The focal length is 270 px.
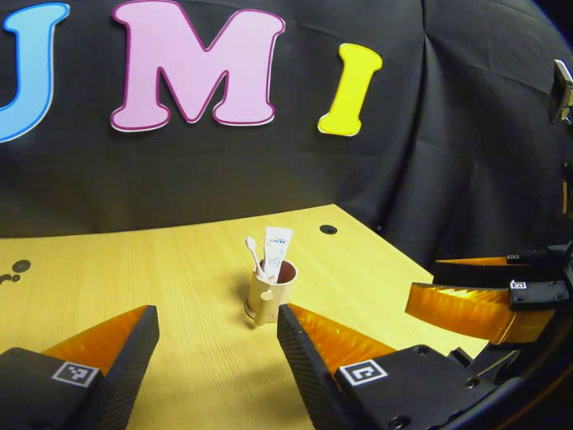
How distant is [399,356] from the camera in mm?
81

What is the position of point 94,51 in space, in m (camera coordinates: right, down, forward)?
(-0.322, -0.337, 0.288)

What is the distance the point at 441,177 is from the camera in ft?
2.995

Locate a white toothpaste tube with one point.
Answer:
(277, 247)

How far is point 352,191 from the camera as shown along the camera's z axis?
2.967 ft

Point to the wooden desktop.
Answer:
[86, 287]

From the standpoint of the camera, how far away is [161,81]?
402mm

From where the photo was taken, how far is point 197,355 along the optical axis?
1.150ft

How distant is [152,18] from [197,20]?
0.300ft

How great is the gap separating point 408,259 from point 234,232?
524 mm

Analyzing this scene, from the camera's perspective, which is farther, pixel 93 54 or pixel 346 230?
pixel 346 230

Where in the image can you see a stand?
[564,89]

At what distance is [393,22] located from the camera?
22.96 inches

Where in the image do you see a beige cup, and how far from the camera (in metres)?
(271, 296), 0.407 metres

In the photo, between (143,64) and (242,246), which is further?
(242,246)

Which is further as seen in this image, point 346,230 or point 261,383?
point 346,230

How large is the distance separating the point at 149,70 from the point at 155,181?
281mm

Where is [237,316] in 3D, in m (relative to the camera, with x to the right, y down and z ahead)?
(-0.080, 0.213, 0.447)

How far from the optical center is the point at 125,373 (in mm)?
67

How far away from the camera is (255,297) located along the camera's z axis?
430 mm

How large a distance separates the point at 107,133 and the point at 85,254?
1.091 feet
